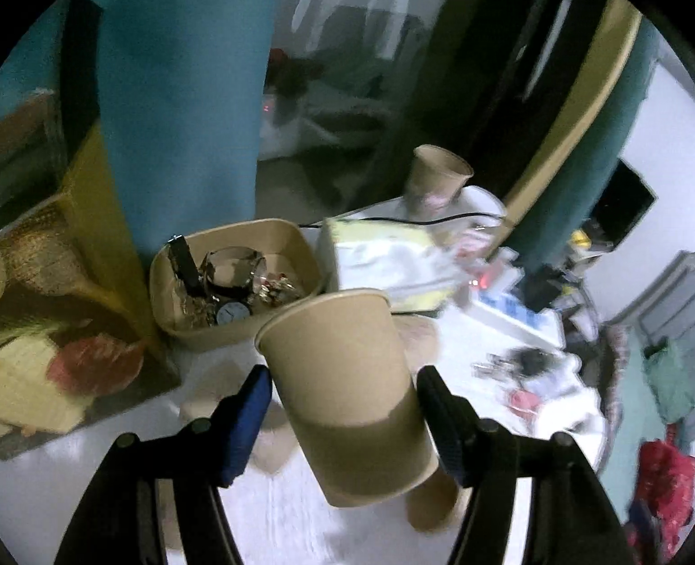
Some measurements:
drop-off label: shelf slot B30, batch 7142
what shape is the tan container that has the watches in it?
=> rectangular with rounded corners
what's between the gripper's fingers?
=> a tan cup
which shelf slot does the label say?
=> B30
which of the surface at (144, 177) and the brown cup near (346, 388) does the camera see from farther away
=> The surface at (144, 177)
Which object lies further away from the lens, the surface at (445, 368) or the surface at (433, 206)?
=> The surface at (433, 206)
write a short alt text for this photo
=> a cluttered white surface by a window, seen from a gripper's camera.
